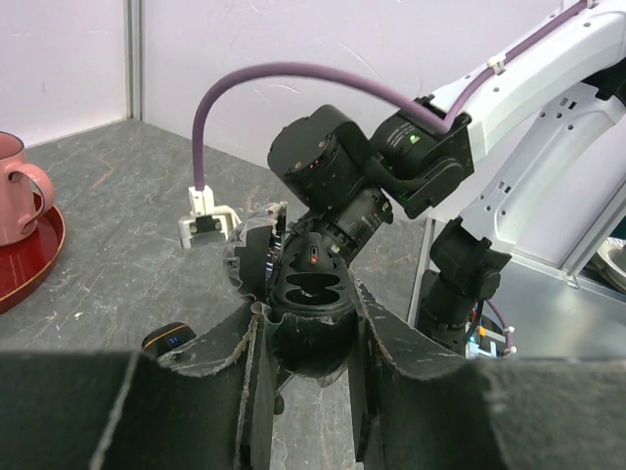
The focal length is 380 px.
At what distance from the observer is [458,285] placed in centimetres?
48.4

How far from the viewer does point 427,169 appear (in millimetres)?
303

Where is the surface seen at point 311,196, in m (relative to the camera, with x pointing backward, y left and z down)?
(-0.286, 0.005, -0.030)

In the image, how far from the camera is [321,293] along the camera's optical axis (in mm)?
117

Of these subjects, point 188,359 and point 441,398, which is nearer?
point 441,398

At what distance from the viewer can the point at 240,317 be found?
0.103 metres

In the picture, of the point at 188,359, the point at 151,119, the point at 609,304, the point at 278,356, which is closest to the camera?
the point at 188,359

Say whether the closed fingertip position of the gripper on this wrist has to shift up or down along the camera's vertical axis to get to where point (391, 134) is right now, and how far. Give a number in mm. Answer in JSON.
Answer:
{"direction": "up", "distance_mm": 104}

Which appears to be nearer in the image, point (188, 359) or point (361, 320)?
point (188, 359)

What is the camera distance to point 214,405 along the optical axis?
49 millimetres

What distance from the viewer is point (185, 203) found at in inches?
25.46

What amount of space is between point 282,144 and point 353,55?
516 millimetres

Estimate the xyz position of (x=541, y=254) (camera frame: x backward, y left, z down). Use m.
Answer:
(-0.774, -0.453, 0.035)

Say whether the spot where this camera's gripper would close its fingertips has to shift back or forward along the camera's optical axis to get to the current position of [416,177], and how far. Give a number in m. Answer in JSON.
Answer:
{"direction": "forward", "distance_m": 0.157}

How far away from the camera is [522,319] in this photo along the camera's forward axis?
60.6 cm

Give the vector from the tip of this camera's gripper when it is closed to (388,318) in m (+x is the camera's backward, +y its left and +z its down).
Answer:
(0.048, -0.020, 0.003)

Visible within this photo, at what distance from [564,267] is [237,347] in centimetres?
84.9

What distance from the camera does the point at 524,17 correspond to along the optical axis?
61.2 centimetres

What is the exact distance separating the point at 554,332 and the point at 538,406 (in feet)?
2.228

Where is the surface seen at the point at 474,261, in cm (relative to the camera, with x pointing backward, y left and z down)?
(-46.0, -18.8, 3.0)

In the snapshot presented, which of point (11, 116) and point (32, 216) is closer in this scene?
point (32, 216)

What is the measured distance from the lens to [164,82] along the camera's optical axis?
86.4 centimetres

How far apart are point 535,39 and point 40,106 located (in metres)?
0.791

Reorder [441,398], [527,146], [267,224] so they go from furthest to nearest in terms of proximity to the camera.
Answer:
[527,146]
[267,224]
[441,398]

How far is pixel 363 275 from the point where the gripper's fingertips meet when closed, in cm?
46.0

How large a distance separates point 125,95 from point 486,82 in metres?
0.834

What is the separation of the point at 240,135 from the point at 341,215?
61.7cm
